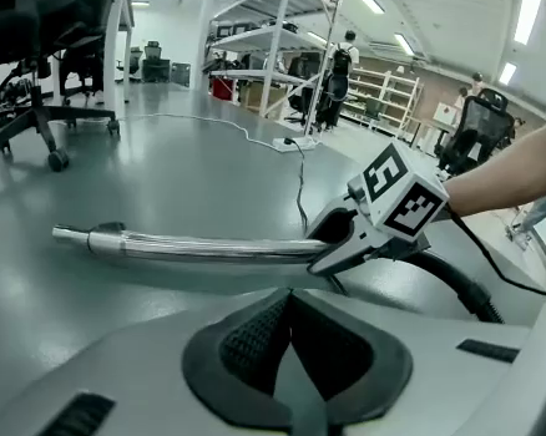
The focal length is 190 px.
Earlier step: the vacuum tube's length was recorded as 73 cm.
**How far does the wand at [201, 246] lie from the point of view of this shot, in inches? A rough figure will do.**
10

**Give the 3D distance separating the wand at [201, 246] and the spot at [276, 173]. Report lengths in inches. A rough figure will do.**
15

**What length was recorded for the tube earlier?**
73 cm

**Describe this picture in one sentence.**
A wide-angle view of a workspace with a shiny floor shows a gripper with a marker cube holding a metal tube, with office chairs, shelves and people in the background.

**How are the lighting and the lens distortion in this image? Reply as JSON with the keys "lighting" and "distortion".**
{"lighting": "bright, from ceiling lights", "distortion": "strong wide-angle curve"}

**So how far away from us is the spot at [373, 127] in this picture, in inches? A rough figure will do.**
205

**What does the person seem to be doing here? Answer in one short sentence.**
They seem to be handling a vacuum cleaner's metal tube with a hand-held gripper.

